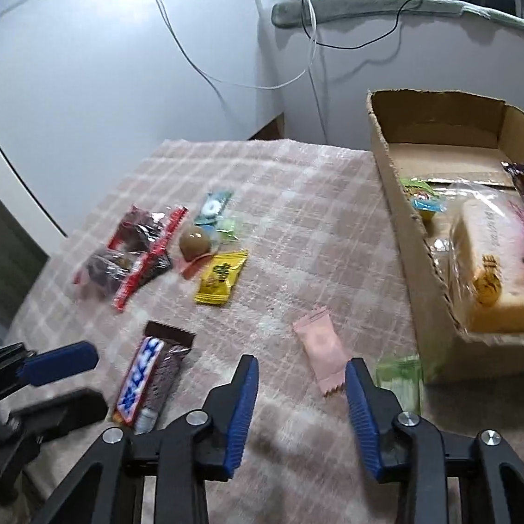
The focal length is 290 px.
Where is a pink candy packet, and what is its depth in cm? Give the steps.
Pixel: (323, 347)
Endpoints: (309, 356), (341, 342)
Apparent size = √((341 − 309)² + (356 − 342)²) = 35 px
Actual size ≈ 1.9 cm
Depth = focal length × actual size / apparent size = 290 × 1.9 / 35 = 15.7 cm
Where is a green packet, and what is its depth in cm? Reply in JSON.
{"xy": [401, 376], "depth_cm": 13.9}
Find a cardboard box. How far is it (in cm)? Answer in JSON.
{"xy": [424, 134], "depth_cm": 24.6}
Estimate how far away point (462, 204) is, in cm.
14.9
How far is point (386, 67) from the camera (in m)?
0.456
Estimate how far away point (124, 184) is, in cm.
34.0
